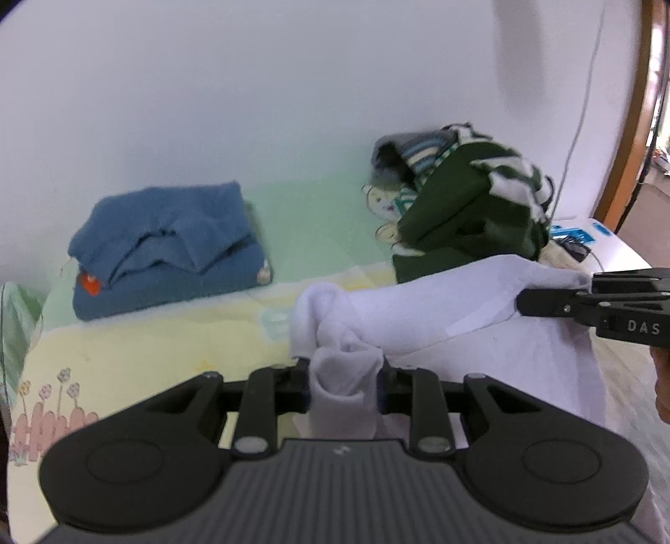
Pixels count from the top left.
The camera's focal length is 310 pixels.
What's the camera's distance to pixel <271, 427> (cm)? 6.6 cm
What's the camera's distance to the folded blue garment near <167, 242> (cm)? 27.6 cm
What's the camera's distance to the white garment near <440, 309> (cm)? 17.8 cm
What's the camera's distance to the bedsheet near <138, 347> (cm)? 23.9 cm
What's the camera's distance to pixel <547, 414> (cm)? 6.2 cm
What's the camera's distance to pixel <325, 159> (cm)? 50.3 cm
